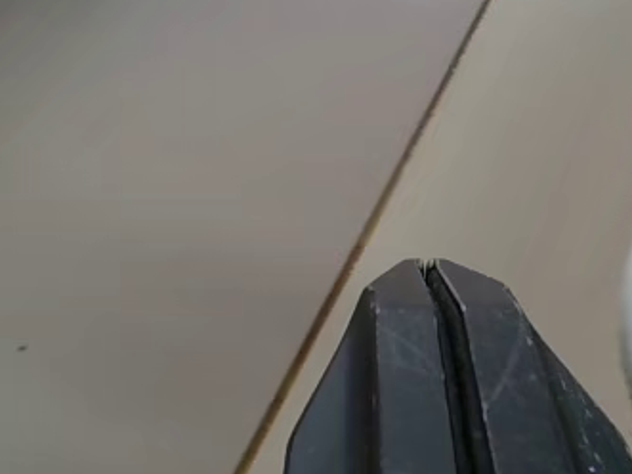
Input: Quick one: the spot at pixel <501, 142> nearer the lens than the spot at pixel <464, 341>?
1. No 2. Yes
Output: 1
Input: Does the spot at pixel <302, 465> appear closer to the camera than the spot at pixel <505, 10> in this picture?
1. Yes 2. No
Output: 1
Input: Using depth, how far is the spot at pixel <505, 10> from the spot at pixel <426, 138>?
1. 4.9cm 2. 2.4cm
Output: 1
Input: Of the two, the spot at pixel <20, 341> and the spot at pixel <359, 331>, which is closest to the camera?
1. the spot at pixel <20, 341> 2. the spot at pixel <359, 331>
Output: 2
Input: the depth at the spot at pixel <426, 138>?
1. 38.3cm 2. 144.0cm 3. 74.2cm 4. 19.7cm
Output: 4
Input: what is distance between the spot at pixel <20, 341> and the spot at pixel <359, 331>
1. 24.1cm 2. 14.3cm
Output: 2
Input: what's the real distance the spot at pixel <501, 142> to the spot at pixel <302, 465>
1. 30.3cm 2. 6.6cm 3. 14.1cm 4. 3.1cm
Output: 3
